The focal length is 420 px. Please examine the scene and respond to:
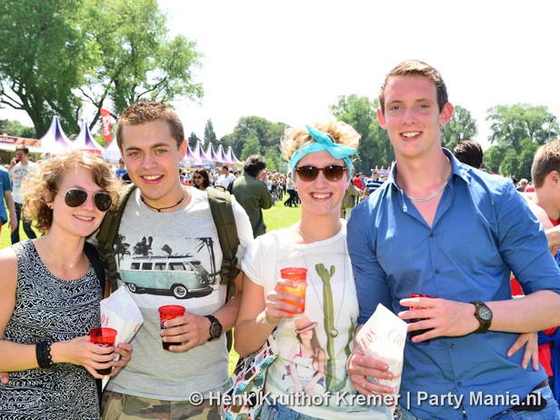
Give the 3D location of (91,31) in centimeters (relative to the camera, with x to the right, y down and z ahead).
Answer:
(-1765, -1670, 3901)

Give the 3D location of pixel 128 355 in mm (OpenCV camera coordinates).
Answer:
(-818, 788, 2260)

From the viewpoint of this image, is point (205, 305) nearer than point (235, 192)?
Yes

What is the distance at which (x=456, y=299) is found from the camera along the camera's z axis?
82.0 inches

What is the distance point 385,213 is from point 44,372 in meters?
2.06

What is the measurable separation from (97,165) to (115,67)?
42.6 m

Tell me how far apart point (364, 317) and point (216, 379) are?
991mm

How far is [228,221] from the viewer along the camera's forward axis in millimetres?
2647

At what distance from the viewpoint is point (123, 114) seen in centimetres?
258

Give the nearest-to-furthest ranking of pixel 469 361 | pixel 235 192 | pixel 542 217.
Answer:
pixel 469 361 → pixel 542 217 → pixel 235 192

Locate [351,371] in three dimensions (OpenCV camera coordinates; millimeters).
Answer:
(342, 775, 2043)

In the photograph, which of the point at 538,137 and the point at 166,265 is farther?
the point at 538,137

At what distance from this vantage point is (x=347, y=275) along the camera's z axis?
7.75 feet

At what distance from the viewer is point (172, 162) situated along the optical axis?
8.63 ft

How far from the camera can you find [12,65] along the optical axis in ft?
113

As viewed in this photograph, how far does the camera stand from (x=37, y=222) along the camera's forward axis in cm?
262

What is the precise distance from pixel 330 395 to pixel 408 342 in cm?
49

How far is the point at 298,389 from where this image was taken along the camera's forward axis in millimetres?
2194

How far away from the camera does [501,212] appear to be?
2105 millimetres

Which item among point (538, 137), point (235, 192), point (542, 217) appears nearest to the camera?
point (542, 217)

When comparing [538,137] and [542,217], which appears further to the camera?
[538,137]

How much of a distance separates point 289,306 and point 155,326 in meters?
0.97

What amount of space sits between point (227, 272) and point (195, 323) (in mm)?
428
